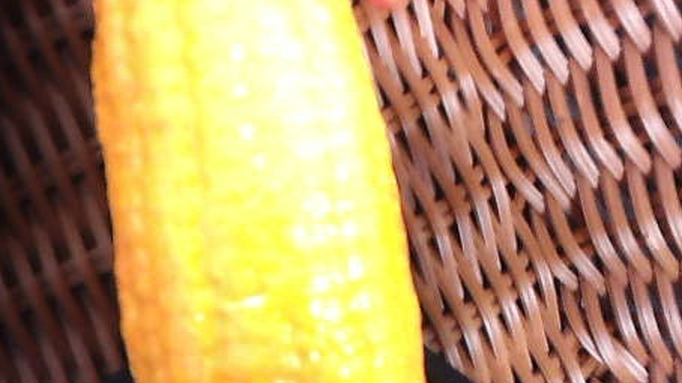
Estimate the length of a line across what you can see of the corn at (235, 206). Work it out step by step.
Real size: about 3.7 cm
Opposite edges: (114, 221), (397, 187)
Size in the image = sqrt((397 - 114)^2 + (221 - 187)^2) = 285 px
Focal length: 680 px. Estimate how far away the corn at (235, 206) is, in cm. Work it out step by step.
Distance from the camera = focal length * real size / size in the image = 680 * 3.7 / 285 = 8.8 cm
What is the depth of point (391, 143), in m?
0.139
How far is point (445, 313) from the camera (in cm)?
14.3
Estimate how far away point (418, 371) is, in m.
0.087
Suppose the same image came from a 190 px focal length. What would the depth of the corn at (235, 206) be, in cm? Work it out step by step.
Distance from the camera = focal length * real size / size in the image = 190 * 3.7 / 285 = 2.5 cm
